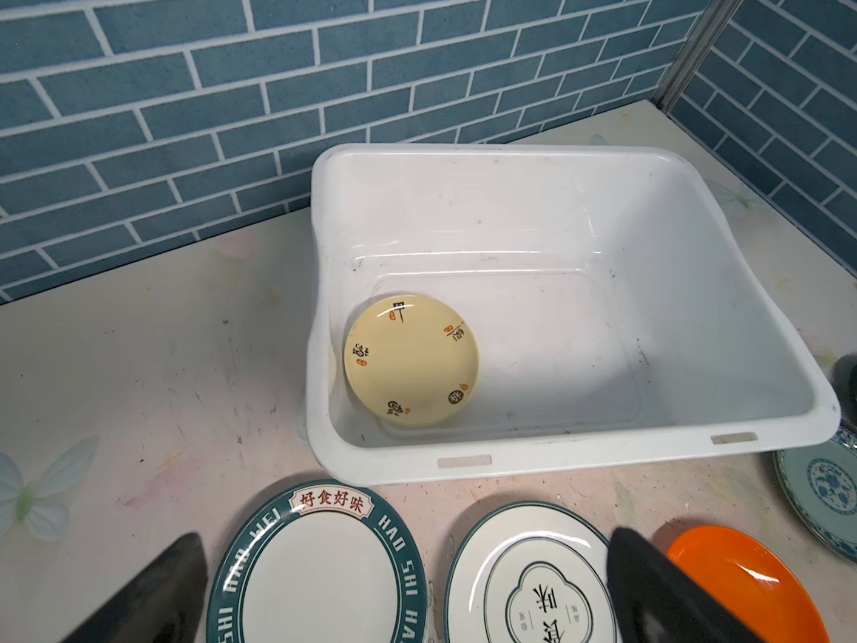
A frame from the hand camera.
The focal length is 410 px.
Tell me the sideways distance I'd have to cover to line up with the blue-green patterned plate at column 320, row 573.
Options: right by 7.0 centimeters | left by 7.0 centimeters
left by 7.0 centimeters
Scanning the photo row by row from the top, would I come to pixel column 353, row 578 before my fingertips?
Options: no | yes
no
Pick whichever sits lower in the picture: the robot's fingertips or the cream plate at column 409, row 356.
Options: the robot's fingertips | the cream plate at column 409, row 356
the robot's fingertips
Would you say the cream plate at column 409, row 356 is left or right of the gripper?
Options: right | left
right
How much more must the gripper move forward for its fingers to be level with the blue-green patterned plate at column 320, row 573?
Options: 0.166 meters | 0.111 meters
0.166 meters
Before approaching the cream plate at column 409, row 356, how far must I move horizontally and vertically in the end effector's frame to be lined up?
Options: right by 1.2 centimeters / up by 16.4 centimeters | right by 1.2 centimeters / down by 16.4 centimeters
right by 1.2 centimeters / down by 16.4 centimeters
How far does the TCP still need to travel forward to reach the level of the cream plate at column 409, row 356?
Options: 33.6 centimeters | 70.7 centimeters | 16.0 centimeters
33.6 centimeters
